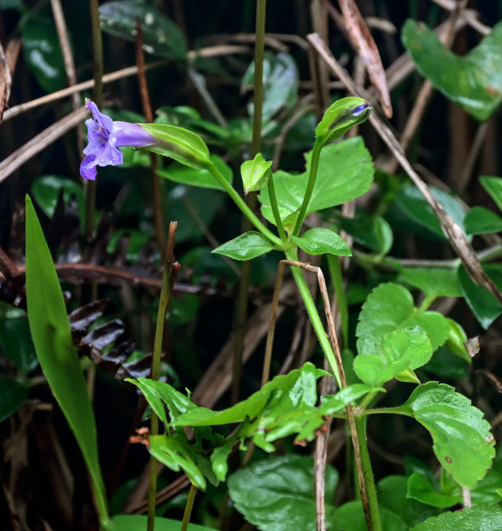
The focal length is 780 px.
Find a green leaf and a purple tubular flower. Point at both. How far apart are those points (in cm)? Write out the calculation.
Green leaf: pixel (58, 349), depth ≈ 16.8 cm
Purple tubular flower: pixel (109, 141), depth ≈ 15.9 cm
Offset in the image plane ≈ 4.5 cm
Depth offset = 16.8 - 15.9 = 0.9 cm
Straight-line distance = √(offset in the image plane² + depth offset²) = √(4.5² + 0.9²) = 4.6 cm
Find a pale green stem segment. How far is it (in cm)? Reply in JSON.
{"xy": [314, 317], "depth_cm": 15.6}
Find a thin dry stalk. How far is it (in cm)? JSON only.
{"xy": [153, 155], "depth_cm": 21.3}
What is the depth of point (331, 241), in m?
0.159
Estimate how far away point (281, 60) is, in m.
0.257
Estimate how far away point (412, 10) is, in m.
0.284
